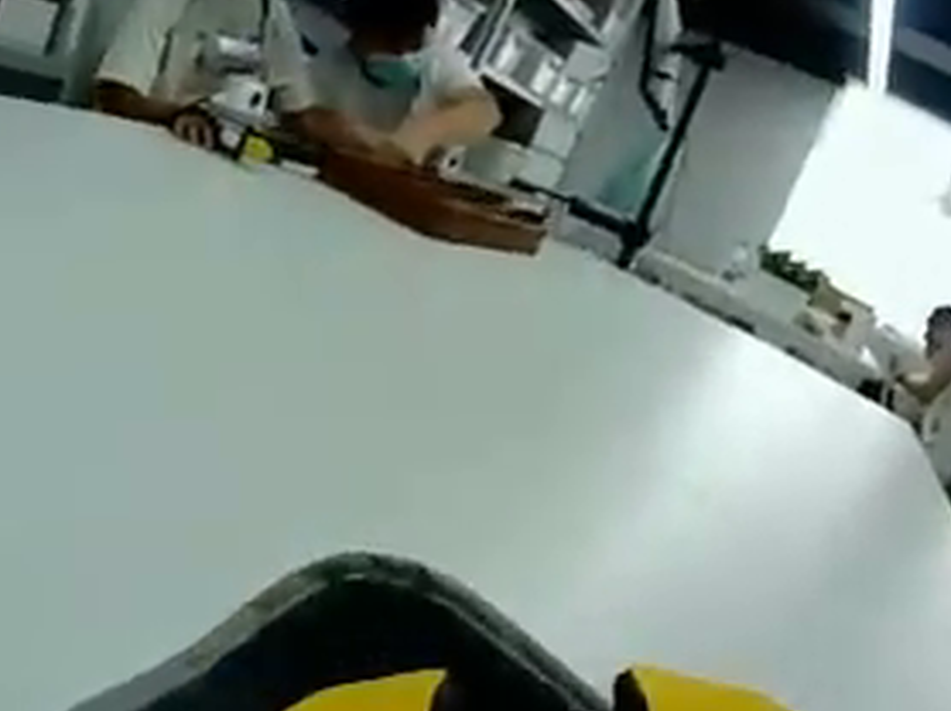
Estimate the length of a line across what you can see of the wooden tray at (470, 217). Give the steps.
Real span ≈ 36.8 cm
Edge pixels: (321, 174), (541, 237)
Span in pixels = √((541 - 321)² + (237 - 174)²) = 229 px
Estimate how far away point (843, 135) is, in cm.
516.3
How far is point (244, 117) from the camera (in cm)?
92.9
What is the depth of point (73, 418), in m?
0.236
